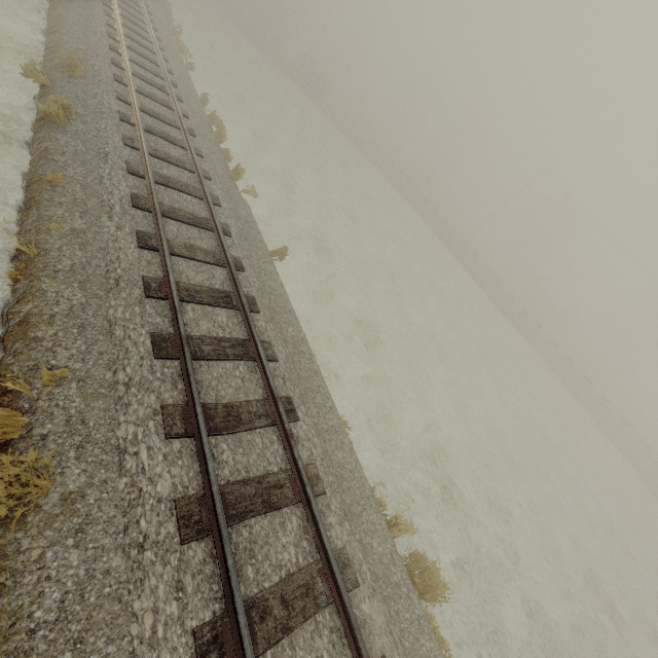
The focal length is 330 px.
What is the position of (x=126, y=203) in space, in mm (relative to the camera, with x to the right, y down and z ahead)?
(-4646, -2897, 7566)

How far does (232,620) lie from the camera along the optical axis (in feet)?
12.8

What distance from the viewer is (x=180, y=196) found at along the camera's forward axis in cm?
904

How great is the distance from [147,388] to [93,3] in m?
19.7

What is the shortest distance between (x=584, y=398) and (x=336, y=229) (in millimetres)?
24886

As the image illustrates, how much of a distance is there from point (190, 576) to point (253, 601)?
870 mm

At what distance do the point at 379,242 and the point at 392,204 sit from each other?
515 inches

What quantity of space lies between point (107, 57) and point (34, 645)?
16.4 metres

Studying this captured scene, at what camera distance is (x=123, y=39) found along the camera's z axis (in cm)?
1330

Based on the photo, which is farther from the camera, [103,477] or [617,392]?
[617,392]

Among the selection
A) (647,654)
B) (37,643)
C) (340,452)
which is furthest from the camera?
(647,654)

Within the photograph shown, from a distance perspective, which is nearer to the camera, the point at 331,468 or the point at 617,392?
the point at 331,468

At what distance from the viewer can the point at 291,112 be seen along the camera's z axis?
104ft

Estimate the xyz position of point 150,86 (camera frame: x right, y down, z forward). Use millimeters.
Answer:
(-6794, -9222, 12531)

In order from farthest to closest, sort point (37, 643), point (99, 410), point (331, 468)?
point (331, 468)
point (99, 410)
point (37, 643)

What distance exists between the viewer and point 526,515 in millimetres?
11414

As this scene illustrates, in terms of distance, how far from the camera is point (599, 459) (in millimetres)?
20672

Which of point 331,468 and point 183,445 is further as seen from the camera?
point 331,468

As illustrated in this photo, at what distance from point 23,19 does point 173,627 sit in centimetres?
2026

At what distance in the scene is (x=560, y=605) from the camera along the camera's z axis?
9.38 metres

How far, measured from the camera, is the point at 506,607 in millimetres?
8148
